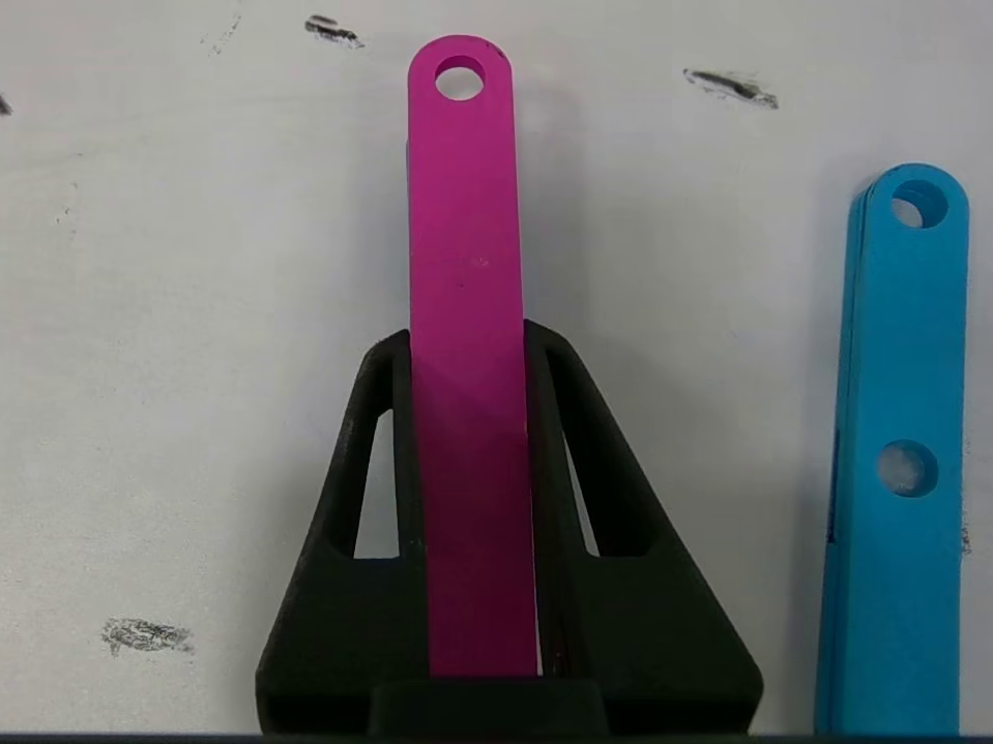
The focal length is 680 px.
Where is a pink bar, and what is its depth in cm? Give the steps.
Position in the image: (465, 339)
Opposite edges: (411, 358), (524, 353)
Size in the image = sqrt((524 - 411)**2 + (358 - 353)**2) = 113 px
Actual size ~ 2.0 cm
Depth = focal length * actual size / size in the image = 680 * 2.0 / 113 = 12.0 cm
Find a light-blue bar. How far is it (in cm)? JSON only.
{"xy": [898, 453], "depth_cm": 12.1}
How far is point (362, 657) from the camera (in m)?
0.077
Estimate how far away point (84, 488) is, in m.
0.137
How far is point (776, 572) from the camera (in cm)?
12.2
